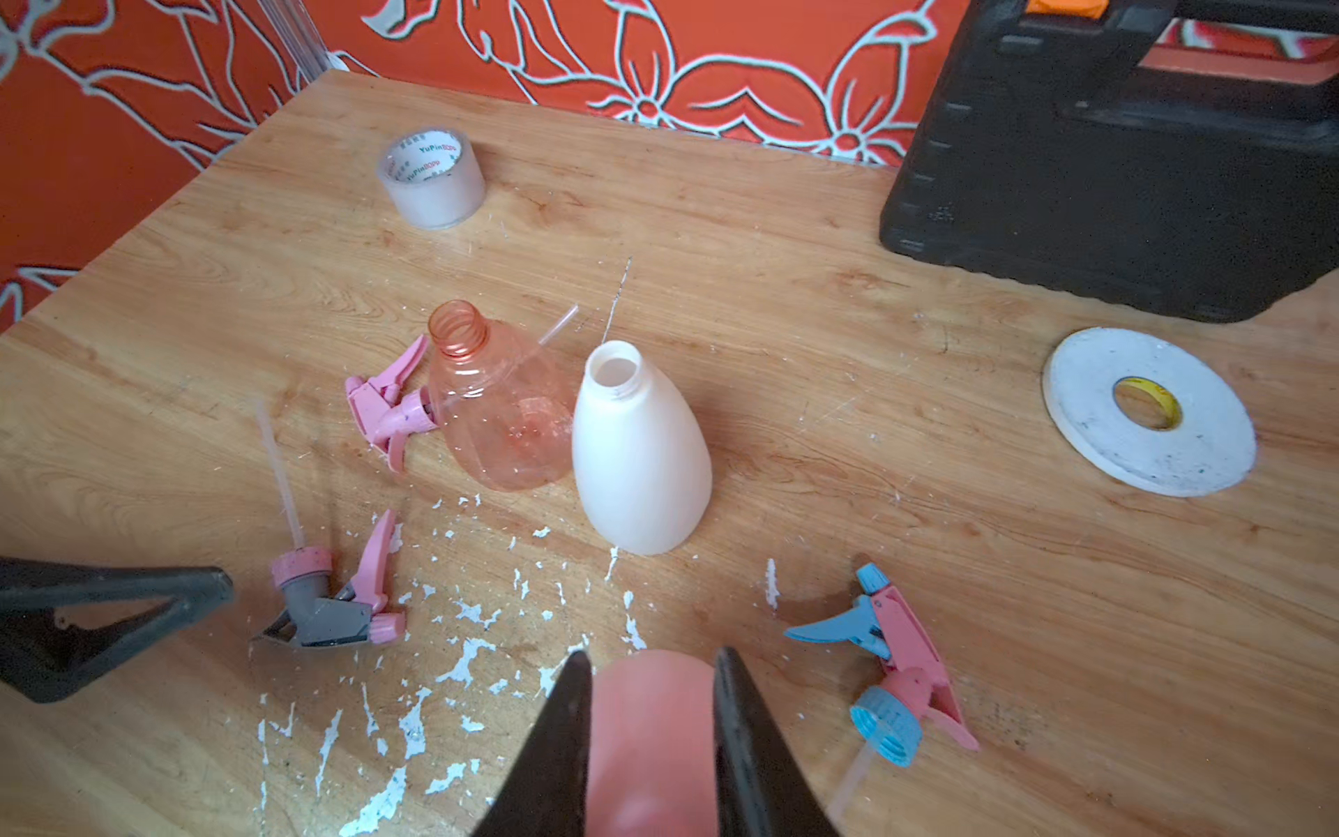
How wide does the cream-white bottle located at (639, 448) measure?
Best guess: 6.8 centimetres.
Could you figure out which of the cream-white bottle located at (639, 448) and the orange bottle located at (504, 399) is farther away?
That would be the orange bottle.
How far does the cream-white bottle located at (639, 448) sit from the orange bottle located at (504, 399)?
Approximately 9.4 centimetres.
